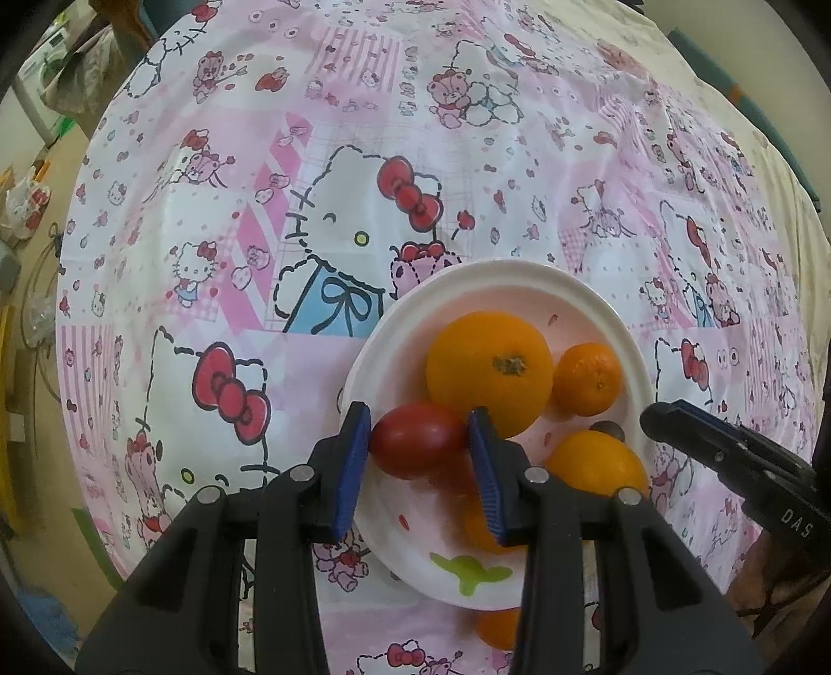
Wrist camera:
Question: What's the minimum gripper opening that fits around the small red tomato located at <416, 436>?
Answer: 3.8 centimetres

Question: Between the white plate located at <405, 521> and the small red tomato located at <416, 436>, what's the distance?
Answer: 5.7 centimetres

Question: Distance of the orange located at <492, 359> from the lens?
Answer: 12.8 centimetres

